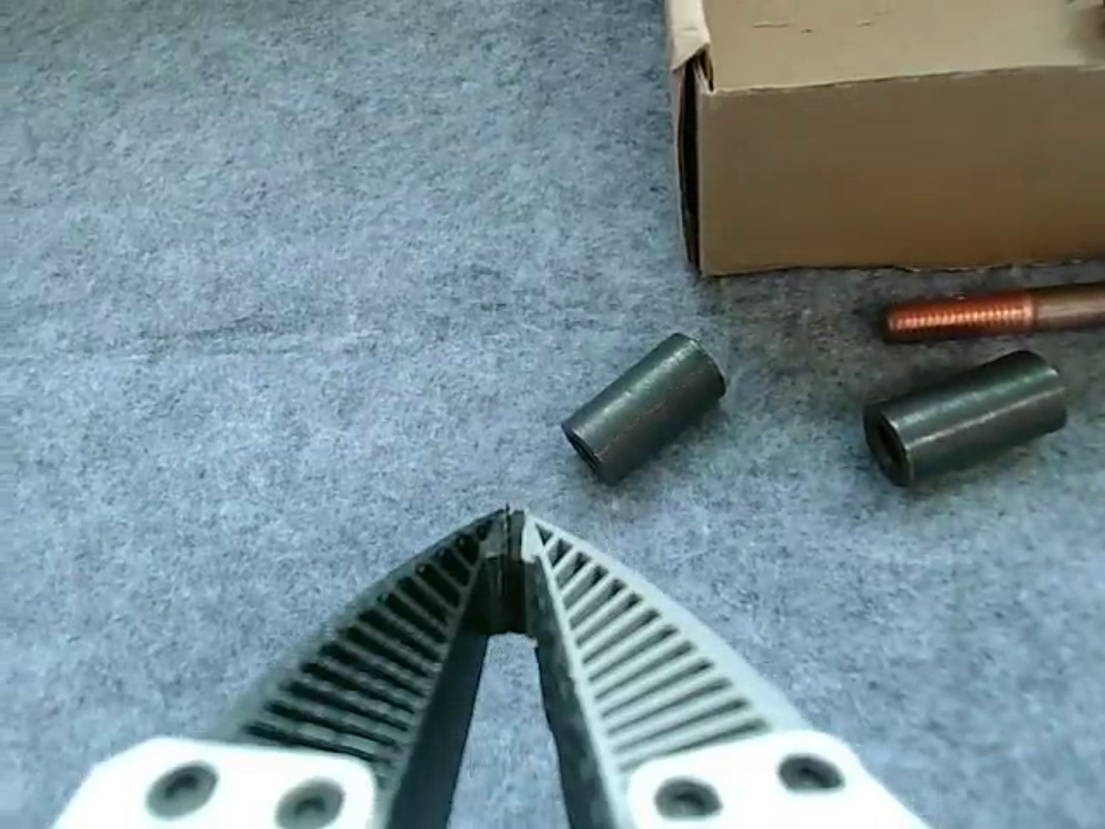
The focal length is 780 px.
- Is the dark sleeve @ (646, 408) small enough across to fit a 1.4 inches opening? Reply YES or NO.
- YES
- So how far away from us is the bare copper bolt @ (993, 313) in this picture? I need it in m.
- 0.167 meters
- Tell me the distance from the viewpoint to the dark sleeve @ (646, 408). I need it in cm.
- 16.4 centimeters
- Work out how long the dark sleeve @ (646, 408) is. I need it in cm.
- 3.5 centimeters
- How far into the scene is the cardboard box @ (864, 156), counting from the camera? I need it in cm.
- 14.6 centimeters
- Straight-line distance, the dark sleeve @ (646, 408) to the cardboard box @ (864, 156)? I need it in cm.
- 6.3 centimeters
